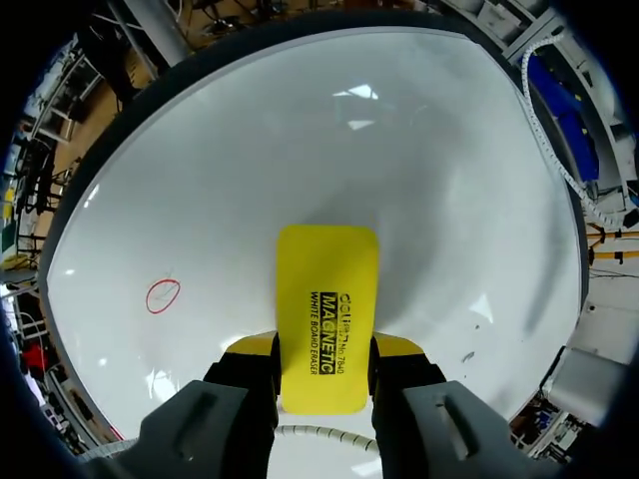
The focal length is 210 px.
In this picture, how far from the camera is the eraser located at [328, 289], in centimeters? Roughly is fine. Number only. 9
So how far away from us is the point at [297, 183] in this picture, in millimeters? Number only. 127
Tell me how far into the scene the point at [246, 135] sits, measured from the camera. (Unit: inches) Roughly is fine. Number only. 5
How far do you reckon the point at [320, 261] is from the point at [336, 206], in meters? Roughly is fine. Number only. 0.05
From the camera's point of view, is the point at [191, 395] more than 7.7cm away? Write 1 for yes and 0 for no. 0
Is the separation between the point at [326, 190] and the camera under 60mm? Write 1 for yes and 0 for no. 0
